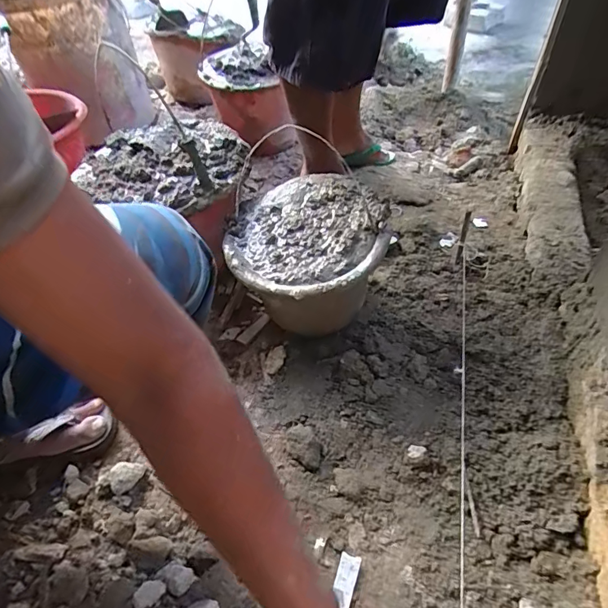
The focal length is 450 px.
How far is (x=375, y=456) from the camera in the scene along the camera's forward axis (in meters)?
0.588

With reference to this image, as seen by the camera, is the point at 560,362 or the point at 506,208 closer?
the point at 560,362

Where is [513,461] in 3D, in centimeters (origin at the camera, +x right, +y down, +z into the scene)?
(25.4, 19.0, 54.4)

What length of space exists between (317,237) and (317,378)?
0.205 metres

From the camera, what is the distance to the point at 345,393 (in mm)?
634

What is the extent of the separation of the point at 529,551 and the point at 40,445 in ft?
1.987

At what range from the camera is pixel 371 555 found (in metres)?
0.514

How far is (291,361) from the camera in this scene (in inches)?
27.07

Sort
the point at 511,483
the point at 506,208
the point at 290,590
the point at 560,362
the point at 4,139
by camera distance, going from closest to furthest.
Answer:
the point at 4,139
the point at 290,590
the point at 511,483
the point at 560,362
the point at 506,208

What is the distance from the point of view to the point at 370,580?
49.5cm

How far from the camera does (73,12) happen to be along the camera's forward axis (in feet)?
3.310

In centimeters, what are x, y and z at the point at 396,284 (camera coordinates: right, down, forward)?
(16.2, -3.4, 79.1)

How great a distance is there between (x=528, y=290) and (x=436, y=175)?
1.536 feet

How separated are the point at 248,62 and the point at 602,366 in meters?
0.994

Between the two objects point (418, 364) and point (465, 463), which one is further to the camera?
point (418, 364)

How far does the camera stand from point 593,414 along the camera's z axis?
0.528m

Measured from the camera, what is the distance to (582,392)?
561 mm

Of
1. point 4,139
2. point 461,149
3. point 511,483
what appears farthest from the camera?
point 461,149

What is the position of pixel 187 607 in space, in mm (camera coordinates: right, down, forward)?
(-115, 301, 445)

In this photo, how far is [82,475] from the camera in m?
0.598

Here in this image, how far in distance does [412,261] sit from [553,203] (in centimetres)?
32.4

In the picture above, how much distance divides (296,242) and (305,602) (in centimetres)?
43.6

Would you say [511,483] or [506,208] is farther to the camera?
[506,208]
